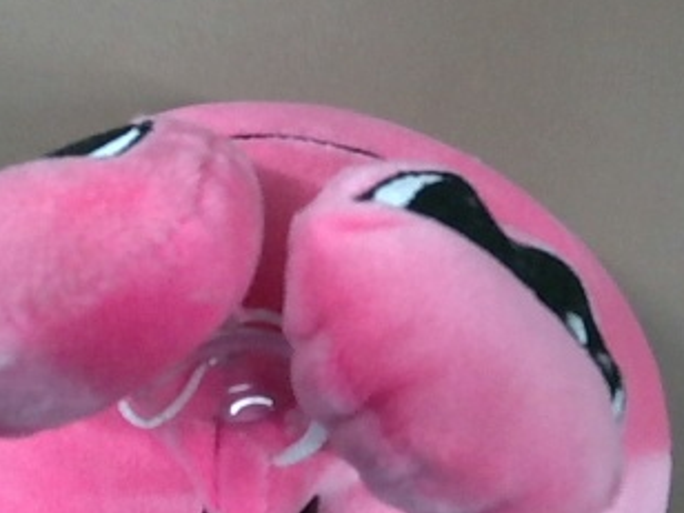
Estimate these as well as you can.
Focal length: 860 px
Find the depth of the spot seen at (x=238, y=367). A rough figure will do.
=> The spot seen at (x=238, y=367) sits about 15 cm away.
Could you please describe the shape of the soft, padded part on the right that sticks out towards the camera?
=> It is a plump, rounded oval shape.
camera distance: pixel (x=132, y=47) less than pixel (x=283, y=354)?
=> No.
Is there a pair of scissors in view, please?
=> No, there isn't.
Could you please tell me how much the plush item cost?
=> Sorry, I can't tell from the photo.
